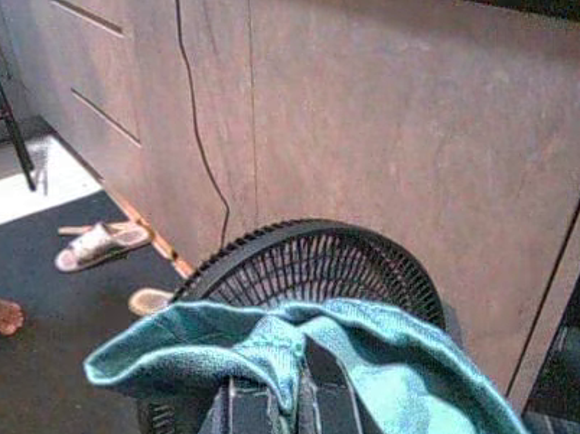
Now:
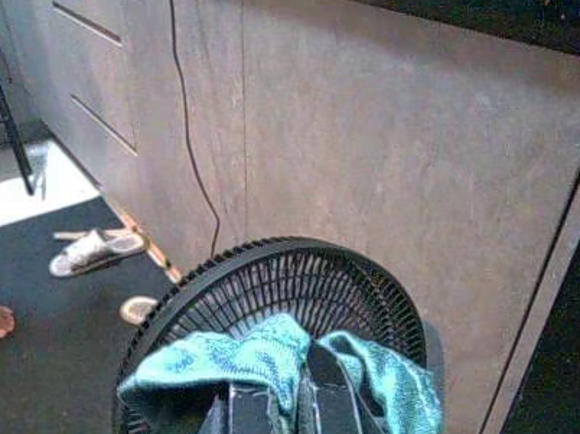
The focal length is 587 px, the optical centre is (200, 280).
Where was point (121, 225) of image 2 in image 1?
[126, 218]
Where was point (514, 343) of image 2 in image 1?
[535, 319]
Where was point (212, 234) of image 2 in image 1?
[221, 223]
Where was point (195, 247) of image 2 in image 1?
[203, 237]
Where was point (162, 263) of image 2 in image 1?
[168, 254]
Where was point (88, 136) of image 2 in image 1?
[90, 129]
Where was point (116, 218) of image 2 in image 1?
[120, 211]
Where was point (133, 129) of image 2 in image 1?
[137, 120]
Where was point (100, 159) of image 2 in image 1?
[102, 152]
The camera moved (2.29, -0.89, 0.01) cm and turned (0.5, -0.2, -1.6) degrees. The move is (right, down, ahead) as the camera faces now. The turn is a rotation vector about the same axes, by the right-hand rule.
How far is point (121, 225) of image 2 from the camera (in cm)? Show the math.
Match in image 1: (126, 218)
Lens distortion: small
With the camera's turn undone = (126, 218) rotated by (-0.5, 0.2, 1.6) degrees = (130, 221)
Shift in x = 130 - 121 = 9 px, too small to triangulate
Depth by eye ~ 152.1 cm
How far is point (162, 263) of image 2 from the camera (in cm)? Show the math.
Match in image 1: (168, 254)
Lens distortion: small
With the camera's turn undone = (168, 254) rotated by (-0.5, 0.2, 1.6) degrees = (171, 258)
Shift in x = 171 - 162 = 9 px, too small to triangulate
Depth by eye ~ 136.8 cm
